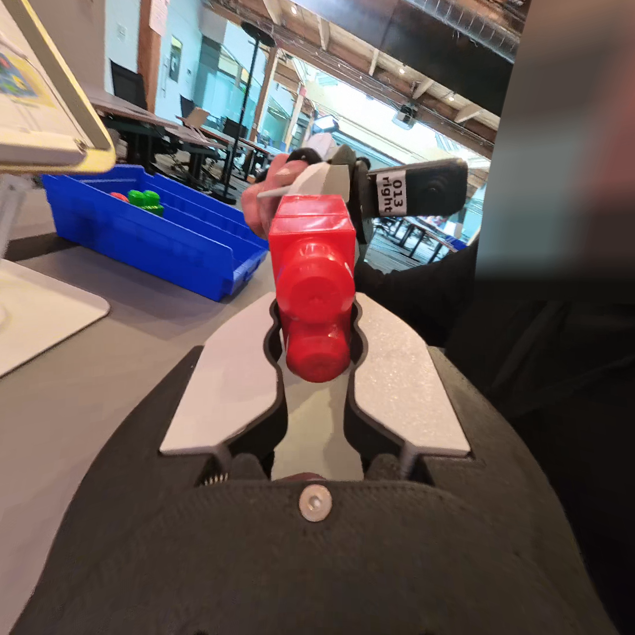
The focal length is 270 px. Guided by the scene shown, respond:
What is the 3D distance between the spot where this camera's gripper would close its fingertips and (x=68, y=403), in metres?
0.249

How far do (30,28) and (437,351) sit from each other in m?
0.449

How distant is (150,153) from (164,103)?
3.429m

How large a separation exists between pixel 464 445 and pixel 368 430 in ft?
0.072

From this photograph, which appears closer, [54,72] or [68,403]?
[68,403]

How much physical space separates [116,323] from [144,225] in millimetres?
151

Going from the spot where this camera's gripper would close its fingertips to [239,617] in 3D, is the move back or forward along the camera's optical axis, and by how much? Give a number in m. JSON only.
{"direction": "back", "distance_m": 0.105}

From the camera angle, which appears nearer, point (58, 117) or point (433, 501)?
point (433, 501)

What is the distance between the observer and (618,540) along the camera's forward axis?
0.605 feet

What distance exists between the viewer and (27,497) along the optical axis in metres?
0.176

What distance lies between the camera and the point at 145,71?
327.5 cm

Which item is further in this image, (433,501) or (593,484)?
(593,484)

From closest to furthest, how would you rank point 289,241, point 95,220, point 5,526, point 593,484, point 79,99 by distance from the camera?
point 289,241 < point 5,526 < point 593,484 < point 79,99 < point 95,220

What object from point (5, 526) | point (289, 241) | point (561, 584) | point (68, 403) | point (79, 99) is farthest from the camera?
point (79, 99)

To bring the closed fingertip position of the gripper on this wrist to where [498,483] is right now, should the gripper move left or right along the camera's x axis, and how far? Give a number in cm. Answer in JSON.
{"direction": "right", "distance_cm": 3.8}

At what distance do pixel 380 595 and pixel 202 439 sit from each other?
0.045 m

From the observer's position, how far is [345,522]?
0.047 m

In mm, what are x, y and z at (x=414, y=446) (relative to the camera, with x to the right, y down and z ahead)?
(23, 30, 62)

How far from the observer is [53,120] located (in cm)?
24.7

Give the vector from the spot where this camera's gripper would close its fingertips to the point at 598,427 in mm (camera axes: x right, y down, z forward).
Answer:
(224, 98, 70)

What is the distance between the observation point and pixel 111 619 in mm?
37

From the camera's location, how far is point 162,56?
494.3 centimetres

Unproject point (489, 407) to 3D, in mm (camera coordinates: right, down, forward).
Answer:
(46, 24, 71)

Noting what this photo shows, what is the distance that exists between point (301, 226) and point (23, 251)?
0.470 meters

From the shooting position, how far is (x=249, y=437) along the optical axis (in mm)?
66

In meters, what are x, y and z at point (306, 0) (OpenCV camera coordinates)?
(-0.131, -3.757, 3.161)

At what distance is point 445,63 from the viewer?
325.4 cm
